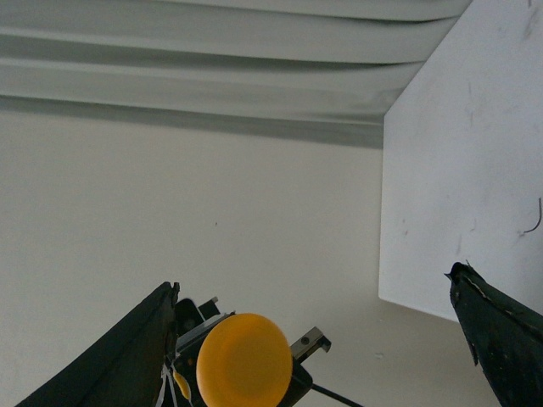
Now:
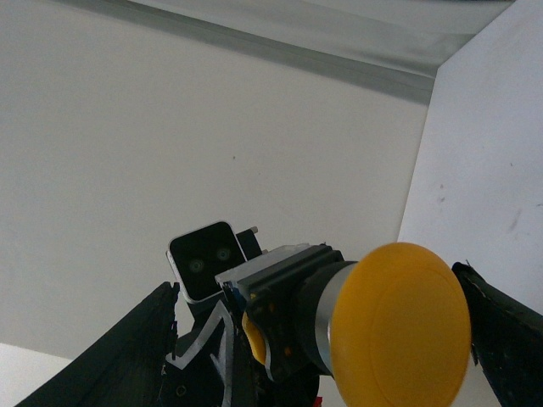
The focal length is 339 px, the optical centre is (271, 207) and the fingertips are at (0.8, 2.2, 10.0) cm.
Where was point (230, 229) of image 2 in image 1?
[193, 304]
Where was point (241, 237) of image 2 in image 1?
[203, 308]
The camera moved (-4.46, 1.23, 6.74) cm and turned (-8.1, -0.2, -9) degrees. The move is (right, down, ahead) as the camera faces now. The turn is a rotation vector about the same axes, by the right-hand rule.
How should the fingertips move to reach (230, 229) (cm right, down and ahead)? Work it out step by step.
Match in image 1: (193, 304)
Lens distortion: small
Corrected for the turn = (193, 304) rotated by (8.1, 0.2, 9) degrees = (186, 241)
Shift in x = 186 - 230 = -44 px
Pixels from centre = 186 - 271 = -85 px
Depth = (focal length * move right - pixels from centre * move ahead) / shift = (339 * (-4.46) - (-85) * 6.74) / (-44) = (-1511.94 - (-572.9)) / (-44) = -939.04 / (-44) = 21.3 cm
Right of the camera = (x - centre x) * depth / focal length = (230 - 271) * 21.3 / 339 = -2.6 cm
Down from the camera = (y - centre y) * depth / focal length = (229 - 207) * 21.3 / 339 = 1.4 cm
Offset = (right, down, depth) - fingertips = (-2.6, 1.4, 21.3) - (0.8, 2.2, 10.0) = (-3.4, -0.8, 11.3) cm
Would closing now pinch that exact spot? no
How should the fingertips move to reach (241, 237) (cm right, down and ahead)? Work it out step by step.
Match in image 1: (203, 308)
Lens distortion: small
Corrected for the turn = (203, 308) rotated by (8.1, 0.2, 9) degrees = (195, 246)
Shift in x = 195 - 241 = -46 px
Pixels from centre = 195 - 271 = -76 px
Depth = (focal length * move right - pixels from centre * move ahead) / shift = (339 * (-4.46) - (-76) * 6.74) / (-46) = (-1511.94 - (-512.24)) / (-46) = -999.7 / (-46) = 21.7 cm
Right of the camera = (x - centre x) * depth / focal length = (241 - 271) * 21.7 / 339 = -1.9 cm
Down from the camera = (y - centre y) * depth / focal length = (237 - 207) * 21.7 / 339 = 1.9 cm
Offset = (right, down, depth) - fingertips = (-1.9, 1.9, 21.7) - (0.8, 2.2, 10.0) = (-2.7, -0.3, 11.7) cm
Would closing now pinch that exact spot? no
